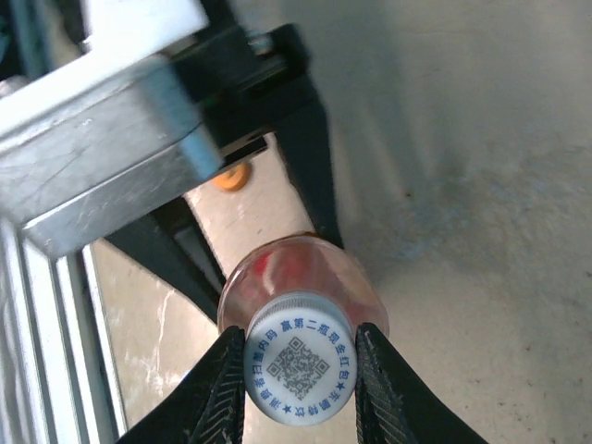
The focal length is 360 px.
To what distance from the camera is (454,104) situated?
0.268m

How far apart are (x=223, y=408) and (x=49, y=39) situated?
408 millimetres

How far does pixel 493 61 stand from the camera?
0.266 m

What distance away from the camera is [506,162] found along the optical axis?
25.9 cm

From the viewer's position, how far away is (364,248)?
271 millimetres

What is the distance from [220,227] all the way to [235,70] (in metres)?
0.228

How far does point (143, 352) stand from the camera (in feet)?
0.970

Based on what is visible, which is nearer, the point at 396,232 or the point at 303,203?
the point at 303,203

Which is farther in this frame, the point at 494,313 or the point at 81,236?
the point at 494,313

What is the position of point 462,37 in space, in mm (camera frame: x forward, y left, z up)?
(271, -126, 138)

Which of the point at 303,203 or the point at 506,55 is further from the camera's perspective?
the point at 506,55

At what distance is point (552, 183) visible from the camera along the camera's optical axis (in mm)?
252

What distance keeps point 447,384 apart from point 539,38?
258 mm

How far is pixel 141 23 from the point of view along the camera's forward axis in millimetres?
65

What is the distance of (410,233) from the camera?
267mm

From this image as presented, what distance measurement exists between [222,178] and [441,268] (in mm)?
178

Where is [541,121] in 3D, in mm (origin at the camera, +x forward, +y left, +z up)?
(257, -176, 70)

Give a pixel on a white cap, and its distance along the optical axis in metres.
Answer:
[299,370], 0.088 metres
